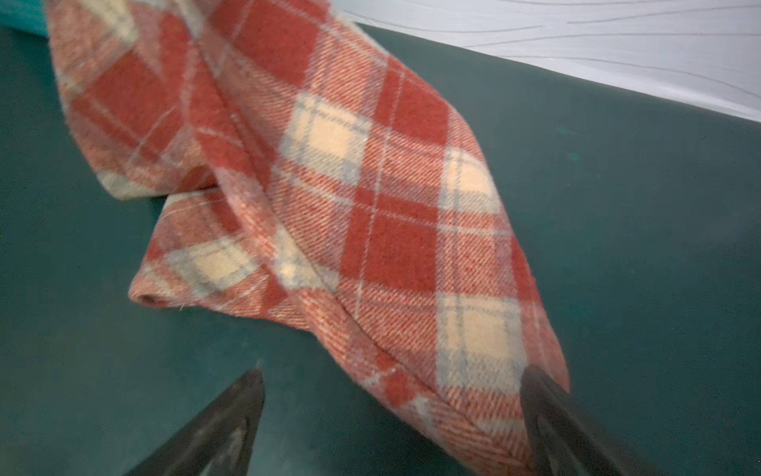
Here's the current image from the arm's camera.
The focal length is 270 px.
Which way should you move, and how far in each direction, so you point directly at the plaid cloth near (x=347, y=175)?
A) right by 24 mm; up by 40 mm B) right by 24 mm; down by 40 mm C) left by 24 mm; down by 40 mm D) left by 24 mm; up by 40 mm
D
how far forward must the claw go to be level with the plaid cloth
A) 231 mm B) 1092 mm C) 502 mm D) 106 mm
D
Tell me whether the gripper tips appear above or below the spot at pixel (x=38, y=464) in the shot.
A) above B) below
A
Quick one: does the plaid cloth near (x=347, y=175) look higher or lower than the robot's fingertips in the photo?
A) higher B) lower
A
